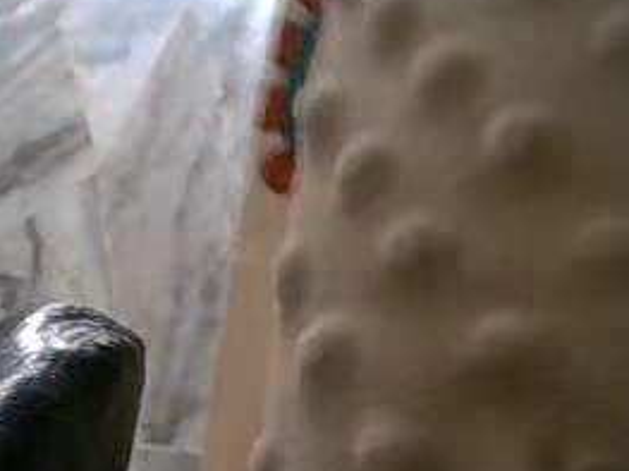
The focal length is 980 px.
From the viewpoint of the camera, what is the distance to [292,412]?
11.8 cm

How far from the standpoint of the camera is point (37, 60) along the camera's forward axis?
1.158m

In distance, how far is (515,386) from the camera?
0.113 m

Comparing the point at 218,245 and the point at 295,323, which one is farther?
the point at 218,245

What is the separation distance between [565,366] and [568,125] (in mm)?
28

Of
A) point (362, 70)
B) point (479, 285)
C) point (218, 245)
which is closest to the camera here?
point (479, 285)

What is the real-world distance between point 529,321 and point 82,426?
55mm

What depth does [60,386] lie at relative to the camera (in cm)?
8.3

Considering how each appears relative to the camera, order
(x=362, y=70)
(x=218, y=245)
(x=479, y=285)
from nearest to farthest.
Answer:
1. (x=479, y=285)
2. (x=362, y=70)
3. (x=218, y=245)

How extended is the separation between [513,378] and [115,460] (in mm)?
47

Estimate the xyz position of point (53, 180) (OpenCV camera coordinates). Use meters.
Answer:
(-0.258, -0.053, 1.004)

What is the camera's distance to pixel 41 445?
7.6 cm

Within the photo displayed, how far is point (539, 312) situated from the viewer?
110 millimetres

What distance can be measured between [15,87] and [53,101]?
0.085 meters

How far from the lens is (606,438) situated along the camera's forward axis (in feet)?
0.334

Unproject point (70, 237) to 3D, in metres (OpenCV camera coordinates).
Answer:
(-0.228, 0.004, 0.943)

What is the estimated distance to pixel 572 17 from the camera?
0.117m

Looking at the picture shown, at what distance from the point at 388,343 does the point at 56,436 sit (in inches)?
1.89

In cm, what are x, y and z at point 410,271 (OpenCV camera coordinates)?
(1.1, 0.4, 10.9)

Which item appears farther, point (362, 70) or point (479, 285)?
point (362, 70)

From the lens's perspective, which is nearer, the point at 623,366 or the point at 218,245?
the point at 623,366

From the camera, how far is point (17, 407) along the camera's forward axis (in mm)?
78
